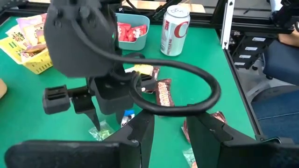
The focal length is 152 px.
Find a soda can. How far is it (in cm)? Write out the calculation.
Position in the image: (174, 30)
Edge pixels: (162, 29), (186, 32)
Size in the image = sqrt((186 - 162)**2 + (32 - 29)**2) = 24 px
Actual size ~ 6.2 cm
Depth = focal length * actual size / size in the image = 152 * 6.2 / 24 = 39.3 cm
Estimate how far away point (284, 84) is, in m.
0.978
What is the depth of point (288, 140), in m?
0.257
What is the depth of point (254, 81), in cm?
137.4
